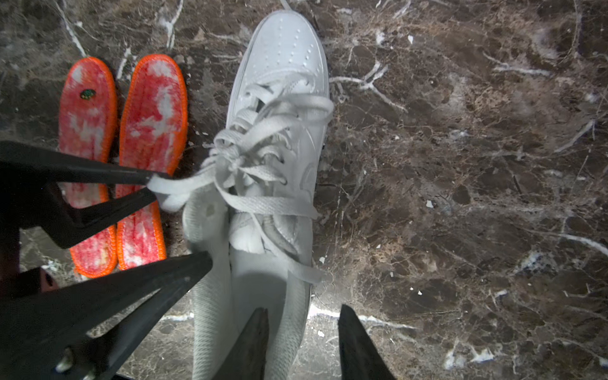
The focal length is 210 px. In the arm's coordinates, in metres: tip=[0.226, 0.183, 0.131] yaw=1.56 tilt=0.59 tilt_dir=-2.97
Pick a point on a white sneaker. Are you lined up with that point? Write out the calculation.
White sneaker: pixel (273, 125)
Where the gripper would land: (308, 293)
Gap right in the picture: about -0.022 m
Gap up in the picture: about 0.096 m
Picture right, in the arm's axes = (cos(yaw), sin(yaw)) = (cos(1.56), sin(1.56)) = (0.011, 1.000)
Picture up, in the arm's axes = (-sin(yaw), cos(yaw)) = (-1.000, 0.011)
Move = gap right * picture right + gap up * picture up = -0.022 * (0.011, 1.000) + 0.096 * (-1.000, 0.011) = (-0.096, -0.021) m
New position = tip + move = (0.226, 0.183) + (-0.096, -0.021) = (0.130, 0.162) m
Length of the move = sqrt((-0.096)^2 + (-0.021)^2) = 0.098 m
Lined up (within 0.02 m)? 0.098 >= 0.02, so no
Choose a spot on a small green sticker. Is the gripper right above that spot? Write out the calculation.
Small green sticker: pixel (87, 94)
Where the gripper would land: (308, 293)
Gap right in the picture: about -0.260 m
Gap up in the picture: about 0.174 m
Picture right, in the arm's axes = (cos(yaw), sin(yaw)) = (cos(1.56), sin(1.56)) = (0.011, 1.000)
Picture up, in the arm's axes = (-sin(yaw), cos(yaw)) = (-1.000, 0.011)
Move = gap right * picture right + gap up * picture up = -0.260 * (0.011, 1.000) + 0.174 * (-1.000, 0.011) = (-0.177, -0.258) m
New position = tip + move = (0.226, 0.183) + (-0.177, -0.258) = (0.049, -0.075) m
Length of the move = sqrt((-0.177)^2 + (-0.258)^2) = 0.313 m
Lined up (within 0.02 m)? 0.313 >= 0.02, so no
